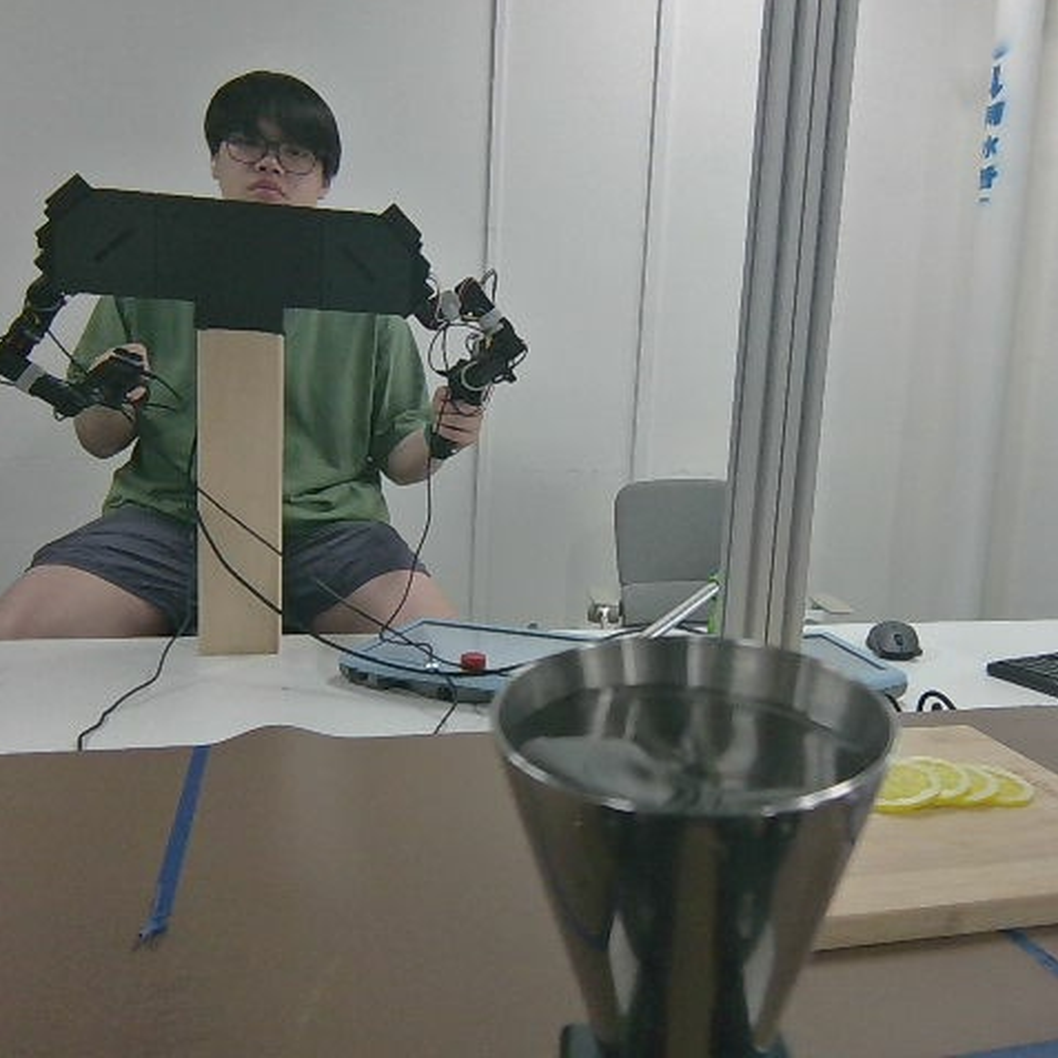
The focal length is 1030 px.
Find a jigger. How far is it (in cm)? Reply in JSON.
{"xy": [697, 775], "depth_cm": 20.2}
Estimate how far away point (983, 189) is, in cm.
261.1
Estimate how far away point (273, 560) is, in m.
1.270
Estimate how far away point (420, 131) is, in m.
2.499
